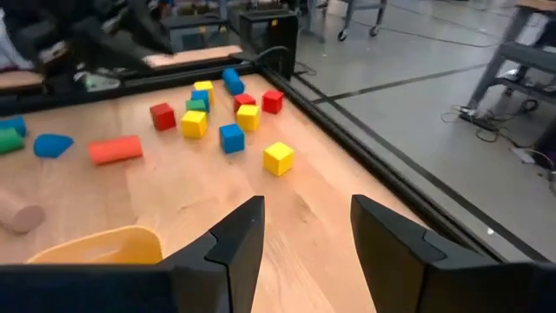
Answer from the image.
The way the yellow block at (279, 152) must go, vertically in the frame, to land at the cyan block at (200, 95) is up.
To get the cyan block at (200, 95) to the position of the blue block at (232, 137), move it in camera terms 7 cm right, 8 cm down and 8 cm back.
